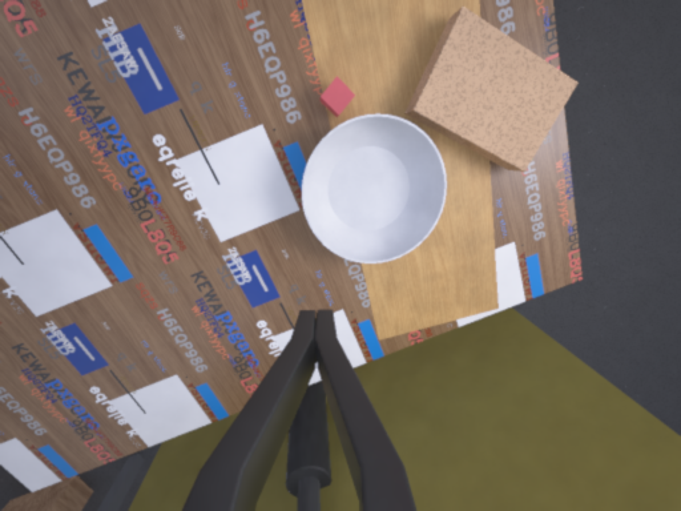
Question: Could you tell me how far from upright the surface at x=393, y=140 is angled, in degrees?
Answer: 54

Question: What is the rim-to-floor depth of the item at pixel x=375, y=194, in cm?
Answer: 4

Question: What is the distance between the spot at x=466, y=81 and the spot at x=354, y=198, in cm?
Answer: 20

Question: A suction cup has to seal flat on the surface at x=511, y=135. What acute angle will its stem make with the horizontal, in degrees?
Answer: 90

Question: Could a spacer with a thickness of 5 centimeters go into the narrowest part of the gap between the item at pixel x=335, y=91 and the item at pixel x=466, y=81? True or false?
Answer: True.

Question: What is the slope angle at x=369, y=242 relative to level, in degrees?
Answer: 39

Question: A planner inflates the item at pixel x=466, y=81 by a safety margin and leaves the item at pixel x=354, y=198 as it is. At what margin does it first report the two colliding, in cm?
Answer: 2

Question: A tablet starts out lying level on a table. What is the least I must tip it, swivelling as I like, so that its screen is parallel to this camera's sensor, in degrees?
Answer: 20

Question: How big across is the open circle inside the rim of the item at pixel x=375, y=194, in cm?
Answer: 18

